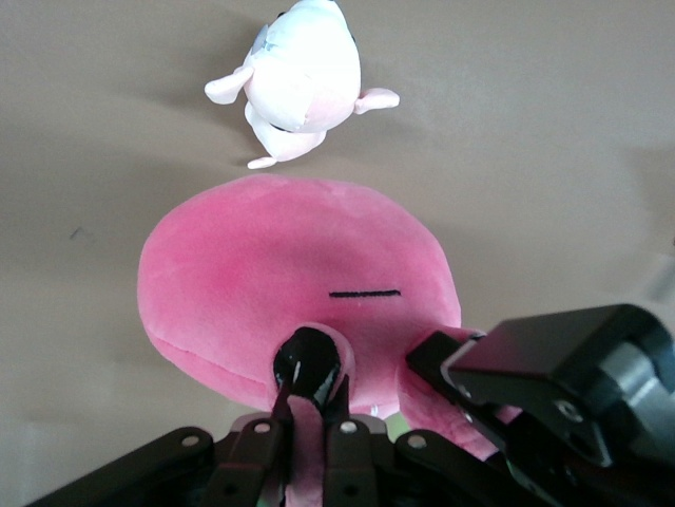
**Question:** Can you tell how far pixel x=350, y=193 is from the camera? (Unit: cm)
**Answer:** 22

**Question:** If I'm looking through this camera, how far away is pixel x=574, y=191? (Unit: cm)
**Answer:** 62

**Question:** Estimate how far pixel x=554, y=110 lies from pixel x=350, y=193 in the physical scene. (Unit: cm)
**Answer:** 49

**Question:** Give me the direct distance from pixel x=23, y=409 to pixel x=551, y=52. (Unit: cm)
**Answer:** 85

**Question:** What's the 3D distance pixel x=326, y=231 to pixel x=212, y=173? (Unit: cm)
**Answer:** 34

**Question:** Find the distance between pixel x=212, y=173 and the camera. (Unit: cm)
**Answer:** 49

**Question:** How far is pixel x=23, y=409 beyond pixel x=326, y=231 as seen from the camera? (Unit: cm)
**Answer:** 34

